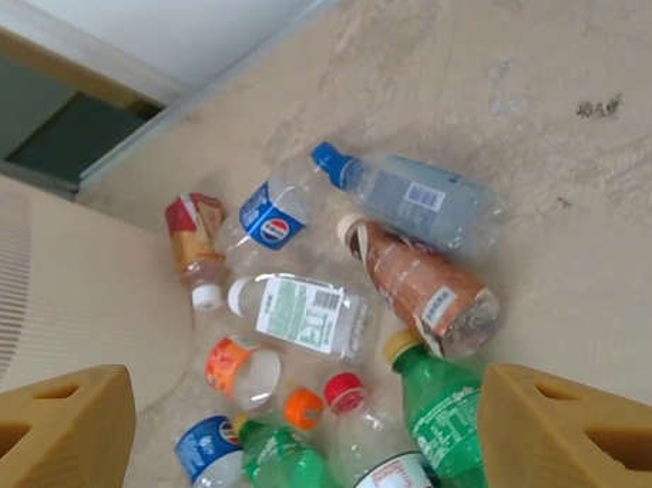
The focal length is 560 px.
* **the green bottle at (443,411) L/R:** right
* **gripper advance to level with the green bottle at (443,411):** 19 cm
